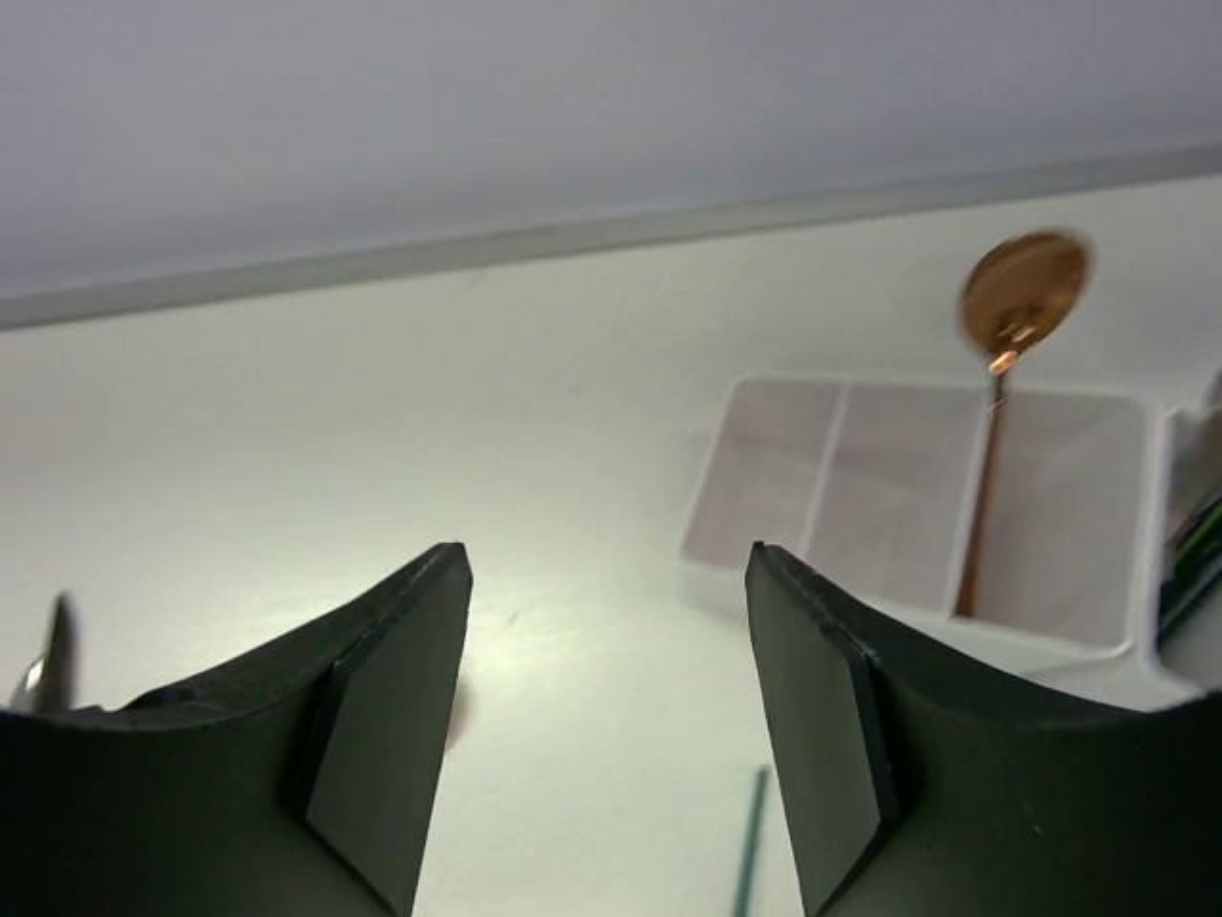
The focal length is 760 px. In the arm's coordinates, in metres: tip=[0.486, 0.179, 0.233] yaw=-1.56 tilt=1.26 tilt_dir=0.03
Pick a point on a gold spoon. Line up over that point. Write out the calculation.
Gold spoon: at (1024, 285)
Spot straight below the gripper: (647, 686)
Offset right in the image ≈ 0.128 m
Offset up in the image ≈ 0.104 m
Image right, in the arm's axes = (cos(yaw), sin(yaw)) = (cos(-1.56), sin(-1.56)) = (0.011, -1.000)
Image up, in the arm's axes = (-sin(yaw), cos(yaw)) = (1.000, 0.011)
Move = offset right * image right + offset up * image up = 0.128 * (0.011, -1.000) + 0.104 * (1.000, 0.011) = (0.105, -0.127) m
Goal = tip + move = (0.486, 0.179) + (0.105, -0.127) = (0.591, 0.052) m
Distance to move = sqrt(0.105^2 + (-0.127)^2) = 0.165 m
Already lined up (within 0.02 m)? 0.165 >= 0.02, so no
